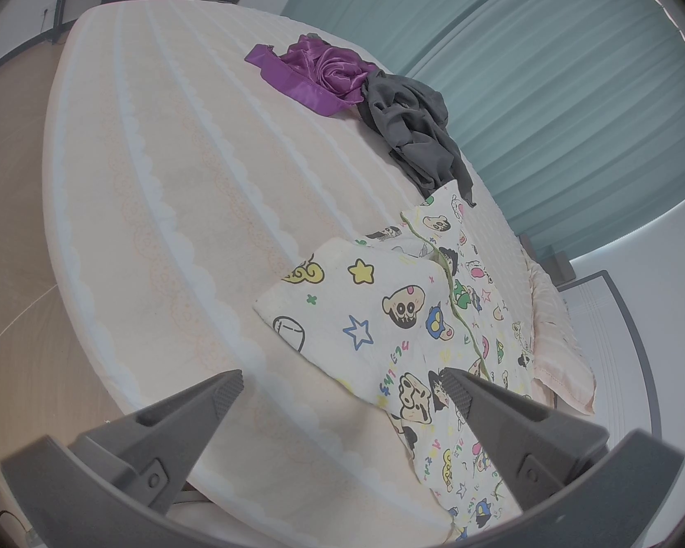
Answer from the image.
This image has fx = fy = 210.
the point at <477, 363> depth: 271 mm
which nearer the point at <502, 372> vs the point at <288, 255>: the point at <288, 255>
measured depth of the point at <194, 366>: 105 mm
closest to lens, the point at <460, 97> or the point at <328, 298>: the point at <328, 298>
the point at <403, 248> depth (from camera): 235 mm
